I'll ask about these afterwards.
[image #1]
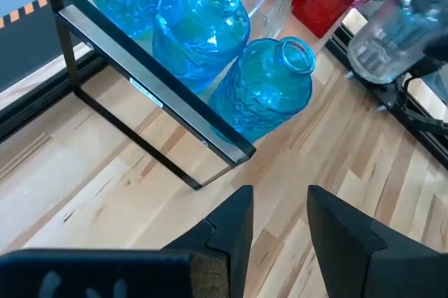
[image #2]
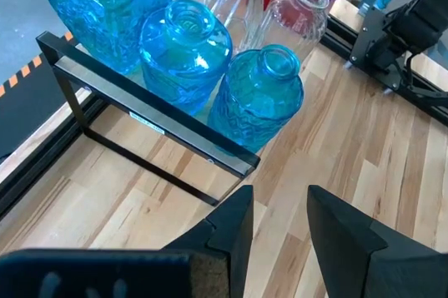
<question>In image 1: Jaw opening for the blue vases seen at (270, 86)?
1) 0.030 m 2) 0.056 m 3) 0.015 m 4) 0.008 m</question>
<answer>2) 0.056 m</answer>
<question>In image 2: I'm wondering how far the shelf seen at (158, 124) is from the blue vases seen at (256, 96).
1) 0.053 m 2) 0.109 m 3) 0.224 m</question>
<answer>2) 0.109 m</answer>
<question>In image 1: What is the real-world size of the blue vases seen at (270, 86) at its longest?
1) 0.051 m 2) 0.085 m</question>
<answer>2) 0.085 m</answer>
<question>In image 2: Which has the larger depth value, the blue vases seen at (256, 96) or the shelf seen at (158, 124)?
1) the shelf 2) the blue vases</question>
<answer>1) the shelf</answer>
